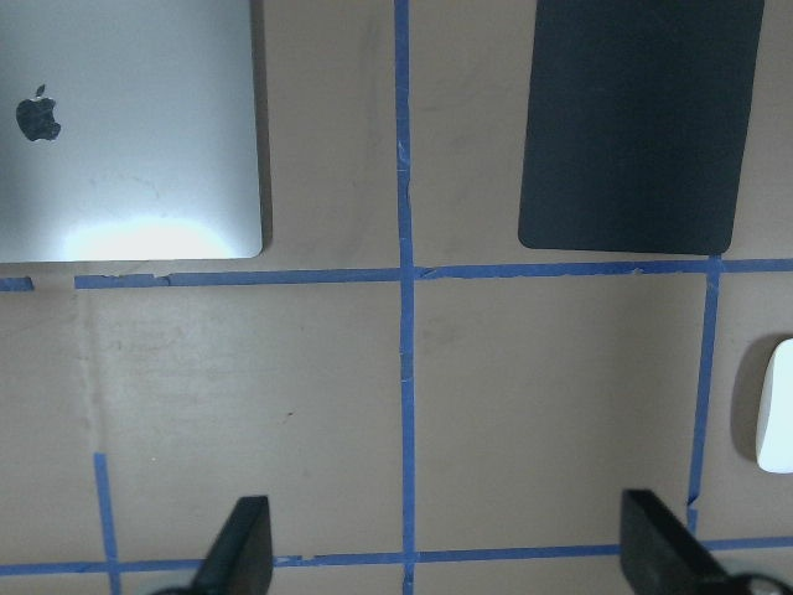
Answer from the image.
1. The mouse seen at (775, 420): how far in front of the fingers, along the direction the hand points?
0.299 meters.
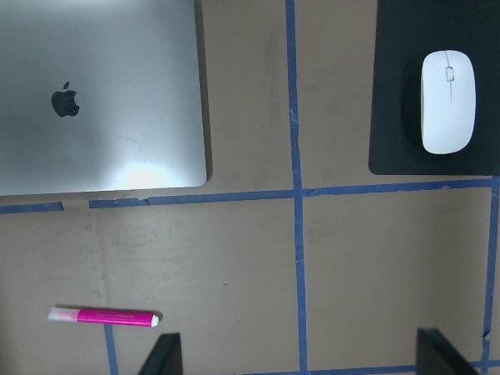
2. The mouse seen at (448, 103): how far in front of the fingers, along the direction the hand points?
0.277 meters.
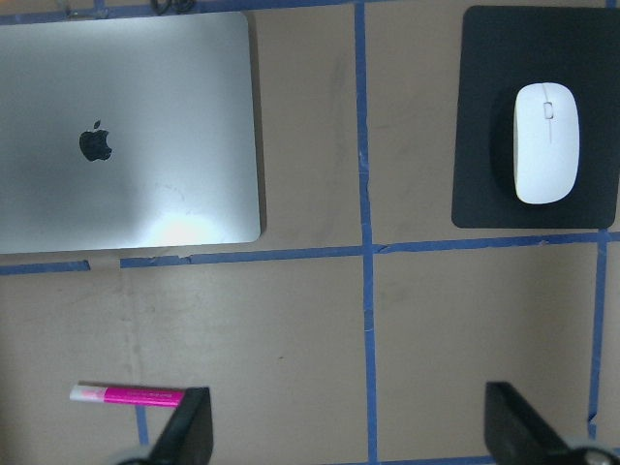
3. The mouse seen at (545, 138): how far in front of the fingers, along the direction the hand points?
0.268 meters.
